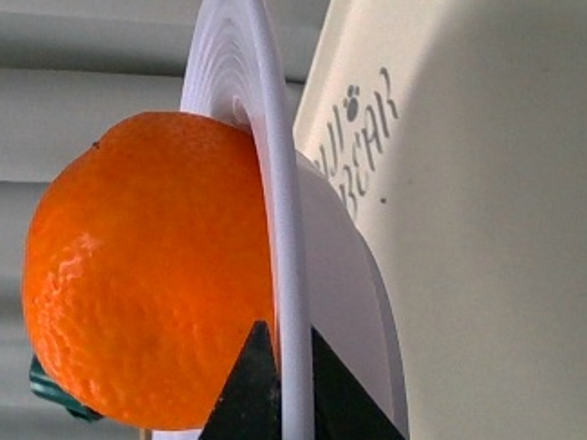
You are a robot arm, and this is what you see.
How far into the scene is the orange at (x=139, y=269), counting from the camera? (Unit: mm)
131 mm.

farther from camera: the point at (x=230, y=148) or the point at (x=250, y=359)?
The point at (x=230, y=148).

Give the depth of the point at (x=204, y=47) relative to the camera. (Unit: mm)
179 mm.

